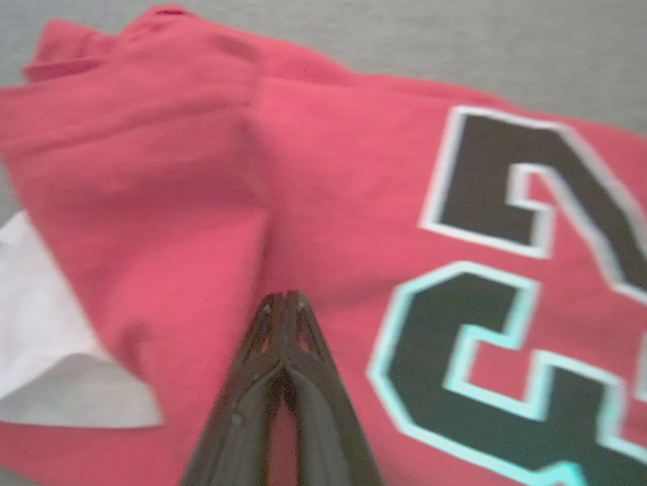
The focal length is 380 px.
Distance, the surface at (545, 96) to the surface at (585, 197)? Roughly is fine.
=> 0.04m
I need to know: is the surface at (447, 112) over 0.1m from the camera? True or false?
=> true
How far away does the surface at (88, 0) sit from the point where this was shot? Roughly is fine.
=> 0.21m
the camera and the surface at (391, 228) more than 0.19m apart? True or false?
=> false
How far off is the surface at (585, 197) from whoever took this picture? Roughly is fine.
=> 0.13m
How far is the surface at (382, 124) from where the picture was taken? Roughly is fine.
=> 0.15m
